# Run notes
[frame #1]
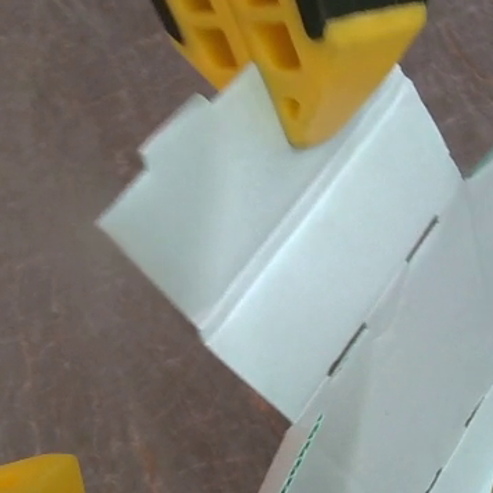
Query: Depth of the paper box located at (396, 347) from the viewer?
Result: approximately 18.6 cm
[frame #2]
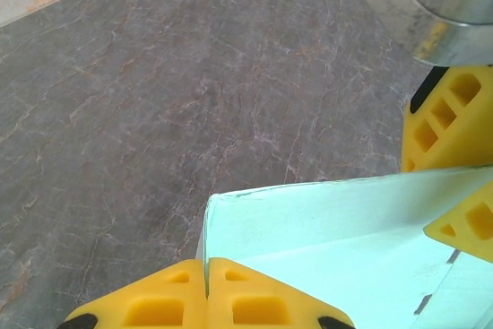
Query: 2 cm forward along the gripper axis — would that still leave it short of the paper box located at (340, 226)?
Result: yes
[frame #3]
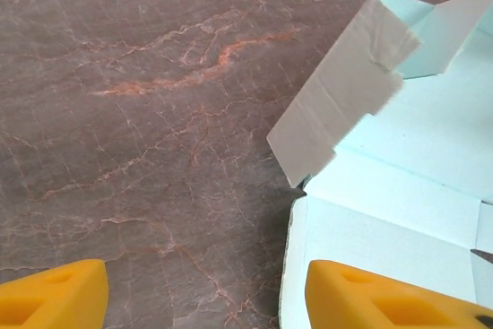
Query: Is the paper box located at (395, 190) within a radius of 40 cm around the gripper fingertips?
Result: yes
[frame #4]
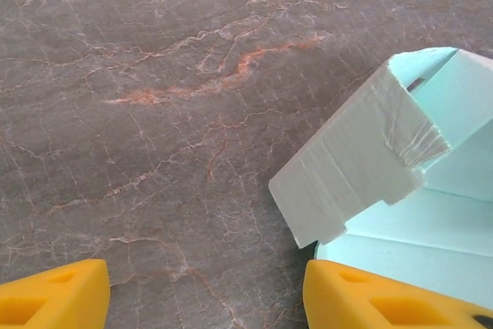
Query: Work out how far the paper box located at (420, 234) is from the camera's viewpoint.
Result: approximately 22.5 cm
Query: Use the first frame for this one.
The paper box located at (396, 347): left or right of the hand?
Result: right
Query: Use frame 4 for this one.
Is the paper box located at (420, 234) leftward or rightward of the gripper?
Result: right
